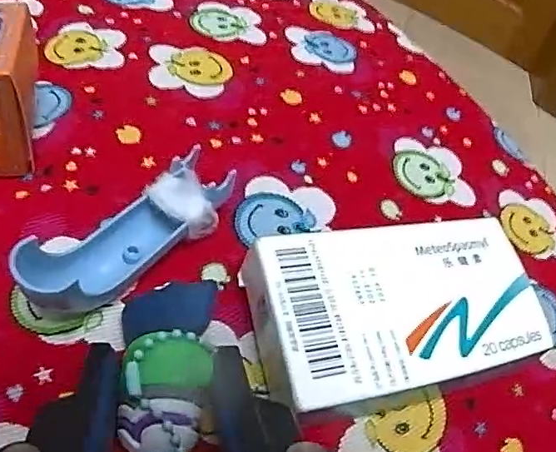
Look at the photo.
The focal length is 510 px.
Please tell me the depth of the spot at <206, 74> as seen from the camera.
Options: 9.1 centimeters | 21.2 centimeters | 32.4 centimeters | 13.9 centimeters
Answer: 21.2 centimeters
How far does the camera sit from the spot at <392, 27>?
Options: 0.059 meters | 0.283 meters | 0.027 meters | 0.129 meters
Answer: 0.283 meters
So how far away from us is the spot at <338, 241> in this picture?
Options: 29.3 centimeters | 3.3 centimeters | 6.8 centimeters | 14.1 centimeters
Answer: 14.1 centimeters
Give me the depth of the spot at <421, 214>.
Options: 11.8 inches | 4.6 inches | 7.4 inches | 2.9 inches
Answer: 7.4 inches
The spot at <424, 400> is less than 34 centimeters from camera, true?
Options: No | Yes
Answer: Yes
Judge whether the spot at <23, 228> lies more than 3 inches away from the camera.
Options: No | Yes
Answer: Yes
